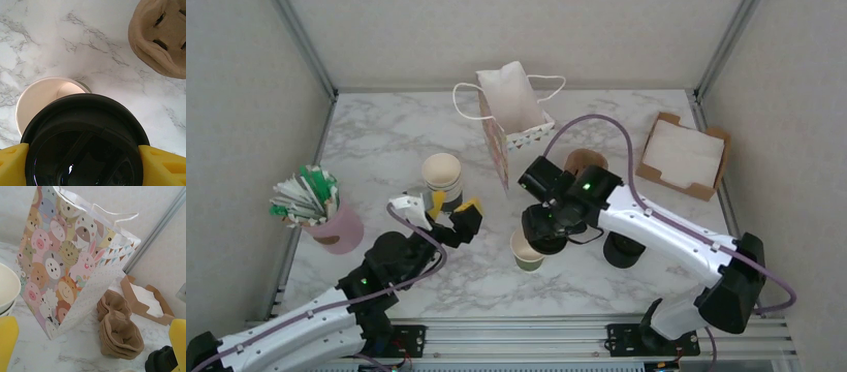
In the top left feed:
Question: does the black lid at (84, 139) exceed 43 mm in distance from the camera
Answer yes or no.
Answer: yes

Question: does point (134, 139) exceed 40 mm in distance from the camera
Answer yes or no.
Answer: yes

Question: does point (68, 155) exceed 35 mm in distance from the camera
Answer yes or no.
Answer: yes

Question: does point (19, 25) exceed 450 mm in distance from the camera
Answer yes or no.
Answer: no

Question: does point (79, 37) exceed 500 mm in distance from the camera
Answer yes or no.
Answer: no

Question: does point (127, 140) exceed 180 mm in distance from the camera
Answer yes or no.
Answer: no

